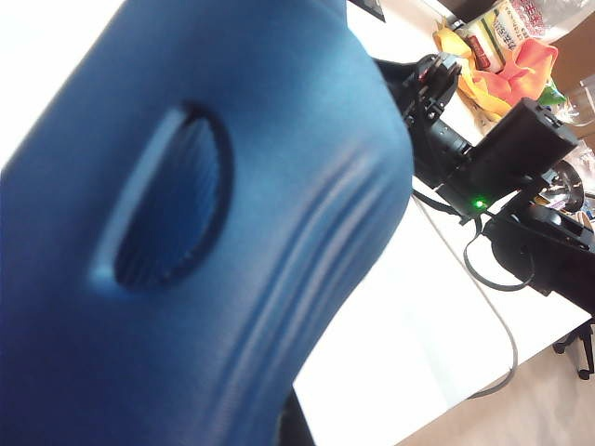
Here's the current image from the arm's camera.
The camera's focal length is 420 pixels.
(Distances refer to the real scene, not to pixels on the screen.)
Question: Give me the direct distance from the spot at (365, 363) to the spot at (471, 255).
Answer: 32 centimeters.

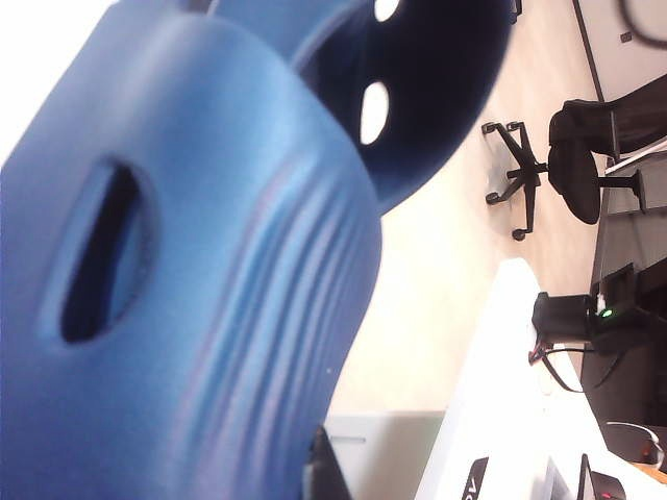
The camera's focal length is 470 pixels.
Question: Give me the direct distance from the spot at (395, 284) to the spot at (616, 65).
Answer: 495 centimeters.

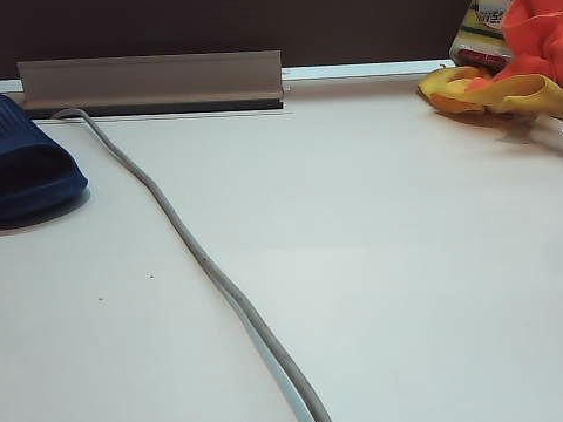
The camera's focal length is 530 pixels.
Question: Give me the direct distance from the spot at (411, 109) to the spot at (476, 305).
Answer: 39 centimeters.

